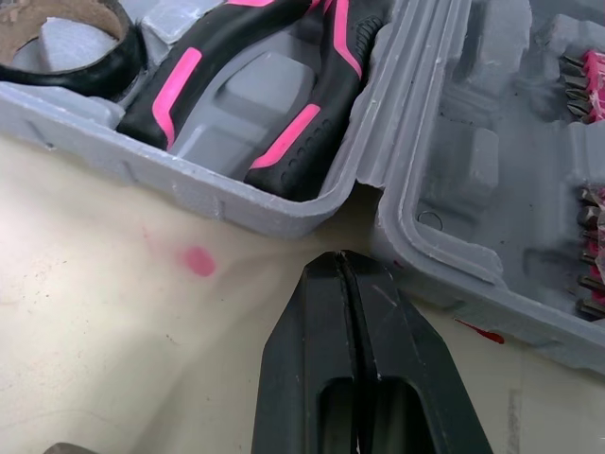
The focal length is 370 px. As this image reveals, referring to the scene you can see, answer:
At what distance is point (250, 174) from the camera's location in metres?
0.089

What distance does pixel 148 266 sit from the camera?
92 millimetres

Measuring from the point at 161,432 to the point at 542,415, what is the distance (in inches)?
3.63

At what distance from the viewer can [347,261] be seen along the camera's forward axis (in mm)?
86

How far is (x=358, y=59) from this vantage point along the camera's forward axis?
0.114 metres

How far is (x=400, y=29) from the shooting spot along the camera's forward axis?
0.127 meters

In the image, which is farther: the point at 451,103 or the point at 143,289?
the point at 451,103

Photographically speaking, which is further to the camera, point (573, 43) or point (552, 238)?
point (573, 43)

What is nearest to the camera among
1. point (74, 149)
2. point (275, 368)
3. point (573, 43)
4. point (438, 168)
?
point (275, 368)

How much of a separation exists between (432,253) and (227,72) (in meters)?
0.080

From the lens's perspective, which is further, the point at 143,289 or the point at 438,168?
the point at 438,168

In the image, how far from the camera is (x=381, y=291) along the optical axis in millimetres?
76

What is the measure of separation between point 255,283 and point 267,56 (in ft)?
0.239

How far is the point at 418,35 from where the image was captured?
12.7 cm

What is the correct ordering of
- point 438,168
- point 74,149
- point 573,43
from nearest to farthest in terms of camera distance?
point 74,149, point 438,168, point 573,43

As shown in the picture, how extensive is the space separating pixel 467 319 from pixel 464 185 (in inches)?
1.64

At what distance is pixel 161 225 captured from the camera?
95mm

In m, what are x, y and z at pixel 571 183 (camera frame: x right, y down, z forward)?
(0.087, -0.014, 0.123)

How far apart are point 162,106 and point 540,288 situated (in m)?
0.113

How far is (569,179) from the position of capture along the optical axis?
0.123 m

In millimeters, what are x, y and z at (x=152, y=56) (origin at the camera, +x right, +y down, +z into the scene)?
(-46, -50, 108)

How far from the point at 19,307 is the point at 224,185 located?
0.055m

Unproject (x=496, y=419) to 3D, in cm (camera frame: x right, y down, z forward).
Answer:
(4.7, 4.8, 9.2)
